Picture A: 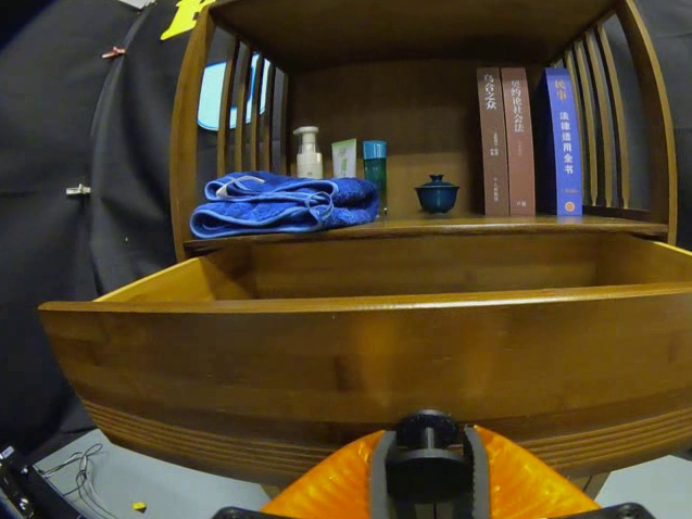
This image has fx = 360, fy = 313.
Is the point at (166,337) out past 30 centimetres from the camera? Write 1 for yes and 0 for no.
0
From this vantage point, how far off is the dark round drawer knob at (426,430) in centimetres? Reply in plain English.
11.8 centimetres from the camera.
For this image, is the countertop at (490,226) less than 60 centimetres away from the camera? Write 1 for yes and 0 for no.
1
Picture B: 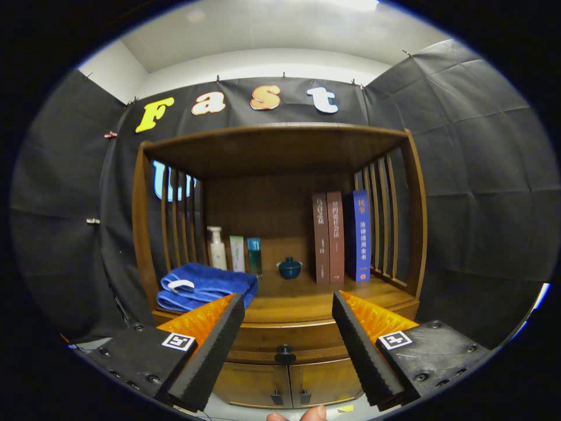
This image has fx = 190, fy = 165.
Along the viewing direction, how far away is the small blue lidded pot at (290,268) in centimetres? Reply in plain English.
That's 50.7 centimetres.
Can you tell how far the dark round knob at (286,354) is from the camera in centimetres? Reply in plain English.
I'd estimate 24.4 centimetres.
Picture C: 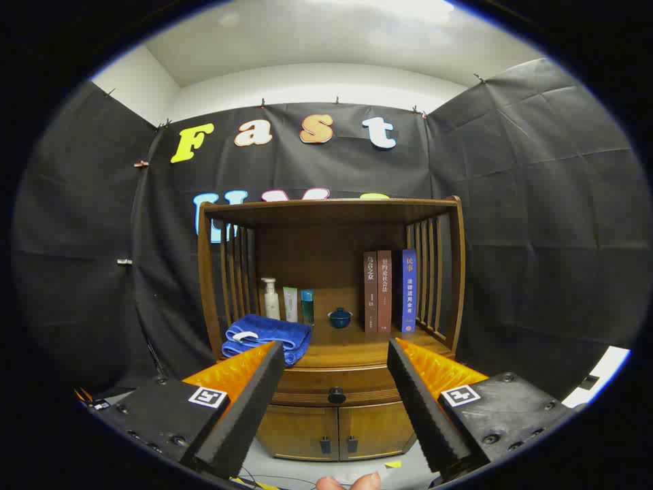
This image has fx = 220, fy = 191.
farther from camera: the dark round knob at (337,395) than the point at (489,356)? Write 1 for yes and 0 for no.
0
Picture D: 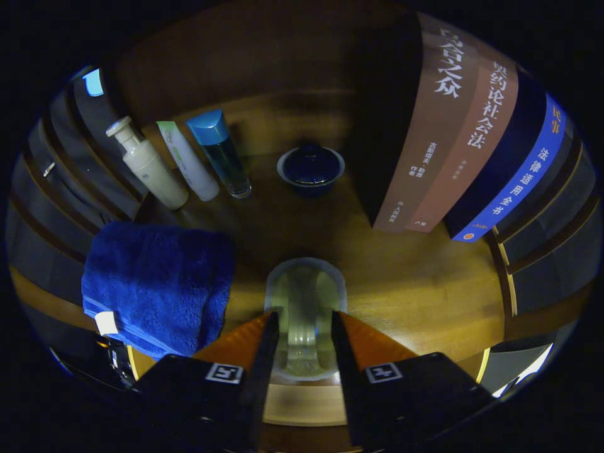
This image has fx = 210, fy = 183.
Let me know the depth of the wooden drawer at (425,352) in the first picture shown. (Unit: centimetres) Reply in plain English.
About 12.8 centimetres.
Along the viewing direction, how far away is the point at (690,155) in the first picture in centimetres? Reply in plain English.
54.0 centimetres or so.
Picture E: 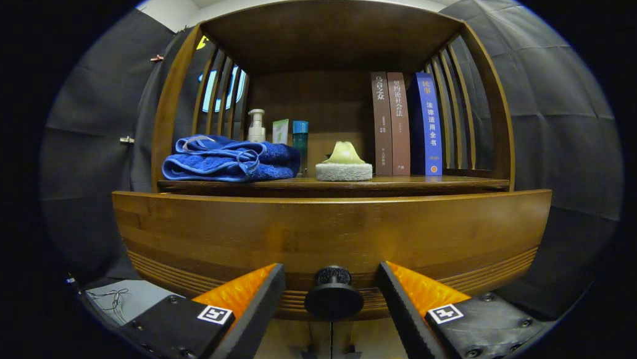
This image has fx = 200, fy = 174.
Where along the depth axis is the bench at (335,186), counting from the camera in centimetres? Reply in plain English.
About 21.7 centimetres.
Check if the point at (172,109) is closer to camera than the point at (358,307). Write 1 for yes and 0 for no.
0
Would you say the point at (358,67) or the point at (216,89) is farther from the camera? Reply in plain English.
The point at (358,67) is more distant.
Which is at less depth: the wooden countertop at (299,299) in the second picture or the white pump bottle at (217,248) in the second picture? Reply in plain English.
Going with the wooden countertop.
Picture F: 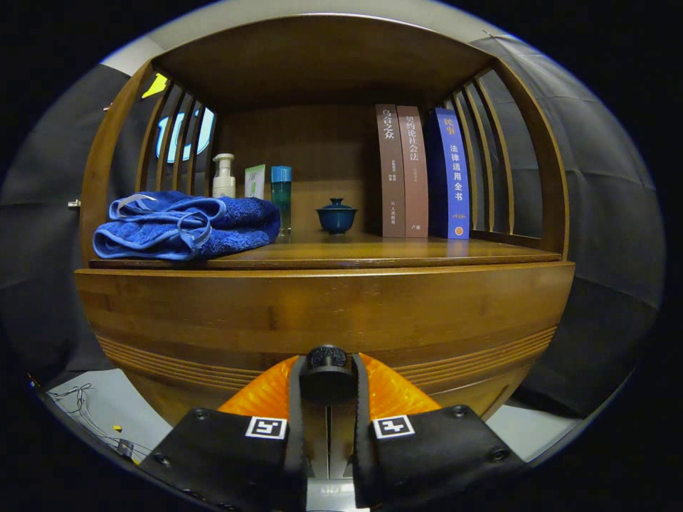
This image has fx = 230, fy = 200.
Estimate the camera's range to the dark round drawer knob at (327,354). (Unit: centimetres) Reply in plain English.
About 12.9 centimetres from the camera.
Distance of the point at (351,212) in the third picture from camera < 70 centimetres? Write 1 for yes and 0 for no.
1
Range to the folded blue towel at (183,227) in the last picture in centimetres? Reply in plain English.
It's roughly 14.4 centimetres from the lens.
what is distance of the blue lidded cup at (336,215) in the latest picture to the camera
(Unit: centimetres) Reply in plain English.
Roughly 38.6 centimetres from the viewpoint.
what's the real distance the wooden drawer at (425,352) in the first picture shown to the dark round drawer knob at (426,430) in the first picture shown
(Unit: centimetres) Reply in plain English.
That's roughly 3.5 centimetres.
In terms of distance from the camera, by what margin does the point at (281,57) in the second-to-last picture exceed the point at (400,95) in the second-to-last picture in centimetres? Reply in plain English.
7.7 centimetres farther.
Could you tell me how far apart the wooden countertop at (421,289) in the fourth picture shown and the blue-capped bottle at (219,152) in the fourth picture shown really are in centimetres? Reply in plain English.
My estimate is 26.7 centimetres.
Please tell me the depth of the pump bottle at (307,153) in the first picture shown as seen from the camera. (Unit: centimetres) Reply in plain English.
Looks like 57.8 centimetres.
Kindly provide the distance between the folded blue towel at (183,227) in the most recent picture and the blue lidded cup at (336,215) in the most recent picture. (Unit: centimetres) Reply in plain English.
Straight line: 27.0 centimetres.
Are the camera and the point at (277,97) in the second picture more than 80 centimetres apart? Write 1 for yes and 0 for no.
1
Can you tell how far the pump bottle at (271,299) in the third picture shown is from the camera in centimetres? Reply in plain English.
64.4 centimetres or so.
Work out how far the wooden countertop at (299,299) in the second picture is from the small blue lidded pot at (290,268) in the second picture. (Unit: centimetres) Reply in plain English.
Around 13.5 centimetres.
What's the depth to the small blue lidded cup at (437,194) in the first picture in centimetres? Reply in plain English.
Looks like 53.3 centimetres.
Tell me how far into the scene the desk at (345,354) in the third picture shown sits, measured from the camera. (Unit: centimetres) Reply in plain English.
That's 46.2 centimetres.
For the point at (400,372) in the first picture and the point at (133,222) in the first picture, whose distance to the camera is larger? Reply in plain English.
The point at (133,222) in the first picture, by depth.
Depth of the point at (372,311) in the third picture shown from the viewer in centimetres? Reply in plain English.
Its depth is about 58.7 centimetres.
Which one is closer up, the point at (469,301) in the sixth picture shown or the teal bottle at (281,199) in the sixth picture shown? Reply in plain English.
It's the point at (469,301) in the sixth picture shown.
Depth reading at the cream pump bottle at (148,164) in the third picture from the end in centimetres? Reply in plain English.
I'd estimate 19.1 centimetres.
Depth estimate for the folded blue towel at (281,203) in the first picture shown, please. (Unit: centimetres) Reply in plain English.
The camera is 35.4 centimetres from the folded blue towel at (281,203) in the first picture shown.
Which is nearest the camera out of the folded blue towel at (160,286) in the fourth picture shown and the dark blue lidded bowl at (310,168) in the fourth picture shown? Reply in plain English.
The folded blue towel sits closer.
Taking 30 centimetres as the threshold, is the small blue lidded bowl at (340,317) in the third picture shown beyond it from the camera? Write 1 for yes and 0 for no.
1
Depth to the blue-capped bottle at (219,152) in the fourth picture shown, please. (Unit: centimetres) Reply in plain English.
The camera is 18.9 centimetres from the blue-capped bottle at (219,152) in the fourth picture shown.
